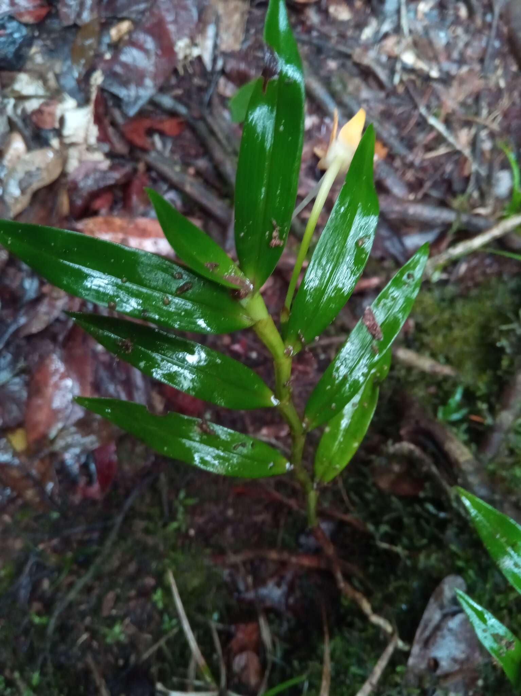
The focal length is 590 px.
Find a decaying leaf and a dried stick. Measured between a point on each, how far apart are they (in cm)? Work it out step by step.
Decaying leaf: pixel (128, 232), depth ≈ 29.6 cm
Dried stick: pixel (98, 559), depth ≈ 27.2 cm
Offset across the image ≈ 15.6 cm
Depth offset = 29.6 − 27.2 = 2.4 cm
Total distance = √(offset across the image² + depth offset²) = √(15.6² + 2.4²) = 15.8 cm
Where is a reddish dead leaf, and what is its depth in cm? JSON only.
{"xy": [58, 387], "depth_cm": 28.3}
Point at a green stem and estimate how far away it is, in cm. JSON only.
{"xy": [284, 397], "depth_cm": 19.7}
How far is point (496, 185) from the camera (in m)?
0.312
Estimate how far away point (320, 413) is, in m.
0.203
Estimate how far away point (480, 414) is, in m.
0.279
